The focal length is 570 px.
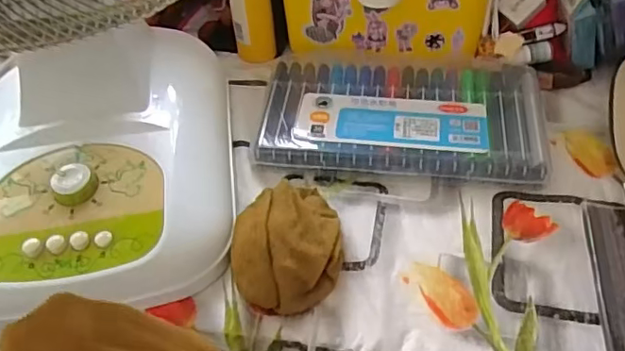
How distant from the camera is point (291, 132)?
535mm

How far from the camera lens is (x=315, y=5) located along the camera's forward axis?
59.6 centimetres

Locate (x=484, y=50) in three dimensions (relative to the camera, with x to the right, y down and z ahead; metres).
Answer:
(0.186, -0.135, 0.613)

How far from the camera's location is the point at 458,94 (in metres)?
0.56

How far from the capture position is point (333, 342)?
42.8cm

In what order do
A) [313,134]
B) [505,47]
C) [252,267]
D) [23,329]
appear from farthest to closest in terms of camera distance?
[505,47] → [313,134] → [252,267] → [23,329]

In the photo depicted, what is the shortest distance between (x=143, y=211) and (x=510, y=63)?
0.40m

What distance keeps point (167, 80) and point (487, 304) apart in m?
0.36

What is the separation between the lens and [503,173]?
504 mm

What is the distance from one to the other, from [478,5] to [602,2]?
0.390ft

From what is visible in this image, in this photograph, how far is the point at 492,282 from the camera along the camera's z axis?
45.1 centimetres

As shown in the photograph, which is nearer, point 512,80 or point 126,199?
point 126,199

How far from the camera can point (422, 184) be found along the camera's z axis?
1.711 ft

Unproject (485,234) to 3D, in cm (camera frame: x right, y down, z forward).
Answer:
(14.7, 5.0, 48.0)

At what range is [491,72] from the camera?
58.9cm

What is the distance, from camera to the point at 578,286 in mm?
447

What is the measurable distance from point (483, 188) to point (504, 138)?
0.05 m

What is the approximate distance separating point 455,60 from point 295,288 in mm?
313

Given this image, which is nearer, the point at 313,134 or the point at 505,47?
the point at 313,134

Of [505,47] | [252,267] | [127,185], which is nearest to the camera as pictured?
[252,267]

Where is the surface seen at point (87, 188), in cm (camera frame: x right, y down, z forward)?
(-18.6, 1.1, 46.9)

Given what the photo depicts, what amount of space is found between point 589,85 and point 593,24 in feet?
0.21

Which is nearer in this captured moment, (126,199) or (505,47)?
(126,199)
